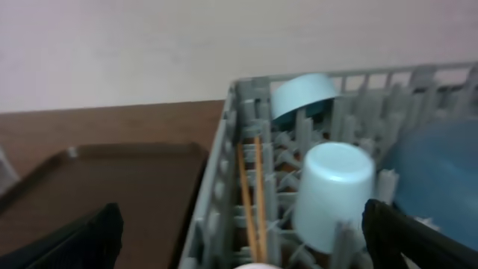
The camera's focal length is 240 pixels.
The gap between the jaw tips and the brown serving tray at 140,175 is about 0.337 m.
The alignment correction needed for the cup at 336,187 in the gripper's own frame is 0.080 m to the right and 0.050 m down.
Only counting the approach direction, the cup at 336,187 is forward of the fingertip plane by 0.087 m.
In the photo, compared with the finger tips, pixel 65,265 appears lower.
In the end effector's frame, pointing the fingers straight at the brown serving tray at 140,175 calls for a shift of 0.158 m to the left and 0.154 m down.
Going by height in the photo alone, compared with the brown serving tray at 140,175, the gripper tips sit lower.
